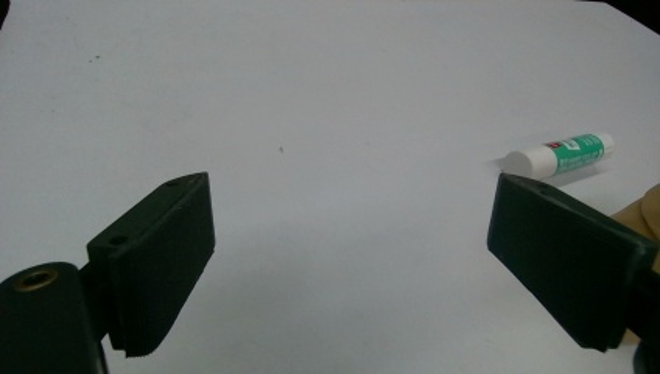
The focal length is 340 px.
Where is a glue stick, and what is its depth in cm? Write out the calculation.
Pixel: (547, 159)
Opposite edges: (555, 142), (562, 171)
Apparent size = sqrt((562 - 555)^2 + (171 - 142)^2) = 30 px
Real size ≈ 2.2 cm
Distance from the camera = focal length * real size / apparent size = 340 * 2.2 / 30 = 24.9 cm
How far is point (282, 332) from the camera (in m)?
0.164
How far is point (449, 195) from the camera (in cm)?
23.7
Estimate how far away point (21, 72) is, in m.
0.240
